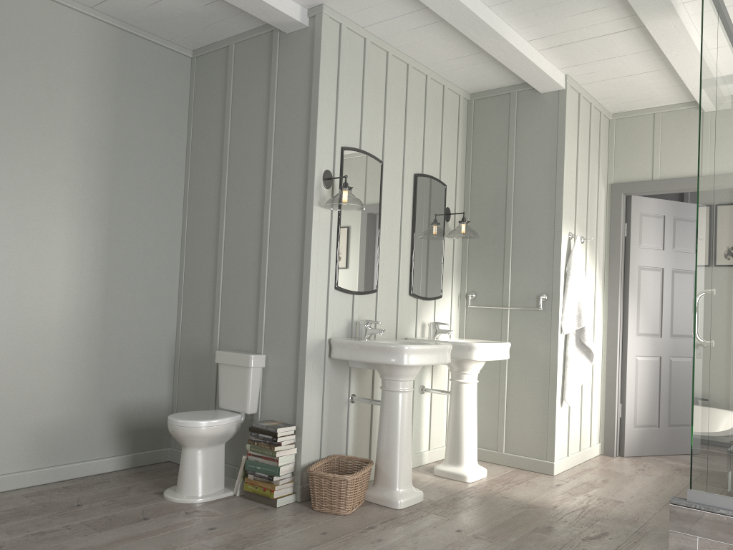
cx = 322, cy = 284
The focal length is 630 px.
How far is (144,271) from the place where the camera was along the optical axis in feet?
13.4

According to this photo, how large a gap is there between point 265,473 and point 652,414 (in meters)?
3.46

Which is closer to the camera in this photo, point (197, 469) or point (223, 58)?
point (197, 469)

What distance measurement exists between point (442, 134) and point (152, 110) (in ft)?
6.67

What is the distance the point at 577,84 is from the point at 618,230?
126 centimetres

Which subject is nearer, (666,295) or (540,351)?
(540,351)

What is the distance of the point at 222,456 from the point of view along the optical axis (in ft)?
11.8

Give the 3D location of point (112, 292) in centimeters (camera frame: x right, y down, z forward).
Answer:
(-129, 5, 389)

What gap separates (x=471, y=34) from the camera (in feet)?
12.0

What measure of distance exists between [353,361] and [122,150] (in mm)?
1931

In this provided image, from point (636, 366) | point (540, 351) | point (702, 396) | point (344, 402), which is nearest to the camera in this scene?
point (702, 396)

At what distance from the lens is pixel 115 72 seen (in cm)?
390

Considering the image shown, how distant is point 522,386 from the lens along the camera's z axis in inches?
178

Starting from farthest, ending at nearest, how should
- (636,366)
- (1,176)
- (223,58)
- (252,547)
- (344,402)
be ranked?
1. (636,366)
2. (223,58)
3. (344,402)
4. (1,176)
5. (252,547)

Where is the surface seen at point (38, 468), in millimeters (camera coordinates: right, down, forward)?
(-1595, 1027, 3552)

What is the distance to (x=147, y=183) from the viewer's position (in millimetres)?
4079

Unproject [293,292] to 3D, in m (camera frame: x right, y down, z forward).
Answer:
(-0.16, 0.04, 3.60)

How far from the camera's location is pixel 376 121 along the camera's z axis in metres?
3.99

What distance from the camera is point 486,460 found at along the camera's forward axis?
183 inches

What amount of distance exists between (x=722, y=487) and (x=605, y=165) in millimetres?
3577

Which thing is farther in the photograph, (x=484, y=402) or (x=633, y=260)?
(x=633, y=260)

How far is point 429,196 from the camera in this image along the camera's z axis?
446 cm

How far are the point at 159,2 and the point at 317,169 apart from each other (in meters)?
1.34
